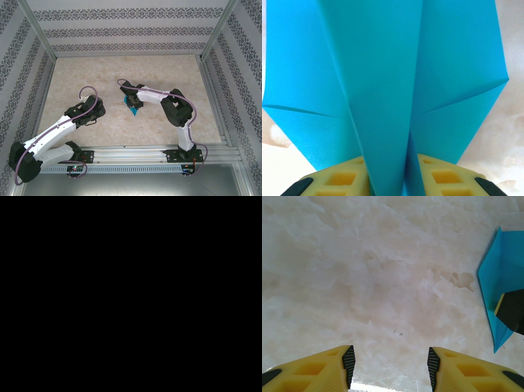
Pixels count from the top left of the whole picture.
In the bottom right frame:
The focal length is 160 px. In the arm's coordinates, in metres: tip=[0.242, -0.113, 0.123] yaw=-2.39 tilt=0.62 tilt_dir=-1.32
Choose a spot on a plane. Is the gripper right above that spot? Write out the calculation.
Plane: pixel (503, 274)
Where the gripper would land: (362, 329)
Offset right in the picture ≈ 0.231 m
Offset up in the picture ≈ 0.083 m
Picture right, in the arm's axes = (cos(yaw), sin(yaw)) = (cos(-2.39), sin(-2.39)) = (-0.731, -0.683)
Picture up, in the arm's axes = (-sin(yaw), cos(yaw)) = (0.683, -0.731)
Move = offset right × picture right + offset up × picture up = 0.231 × (-0.731, -0.683) + 0.083 × (0.683, -0.731) = (-0.112, -0.218) m
Target = tip + move = (0.242, -0.113) + (-0.112, -0.218) = (0.130, -0.331) m
Length of the move = √((-0.112)² + (-0.218)²) = 0.245 m
Lined up (within 0.02 m)? 0.245 ≥ 0.02, so no
